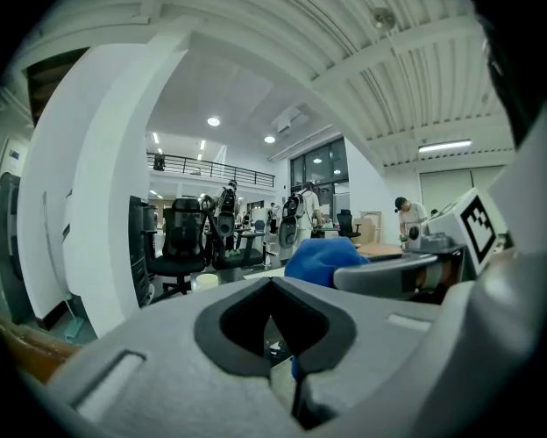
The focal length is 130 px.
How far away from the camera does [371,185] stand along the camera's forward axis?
13.030 feet

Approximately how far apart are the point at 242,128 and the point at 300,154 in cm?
327.3

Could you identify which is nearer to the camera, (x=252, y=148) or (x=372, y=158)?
(x=372, y=158)

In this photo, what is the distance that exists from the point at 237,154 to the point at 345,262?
296.93 inches

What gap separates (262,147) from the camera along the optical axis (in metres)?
7.022

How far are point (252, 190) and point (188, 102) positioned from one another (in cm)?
493.5

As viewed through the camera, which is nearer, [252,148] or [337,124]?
[337,124]

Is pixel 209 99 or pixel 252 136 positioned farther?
pixel 252 136

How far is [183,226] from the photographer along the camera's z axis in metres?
1.393

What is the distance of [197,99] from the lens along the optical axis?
130.94 inches

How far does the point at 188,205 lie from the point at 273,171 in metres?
7.243

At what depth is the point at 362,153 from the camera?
2514 millimetres

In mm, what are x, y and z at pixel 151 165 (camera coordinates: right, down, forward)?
(-5228, -2252, 4174)

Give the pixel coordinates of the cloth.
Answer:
[322, 257]

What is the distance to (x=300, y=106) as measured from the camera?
13.996 feet

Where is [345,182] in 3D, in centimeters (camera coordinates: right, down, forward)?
(310.4, -156.0, 516.3)

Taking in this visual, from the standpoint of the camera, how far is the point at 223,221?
218.8cm

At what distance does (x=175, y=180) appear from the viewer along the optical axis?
4772 mm
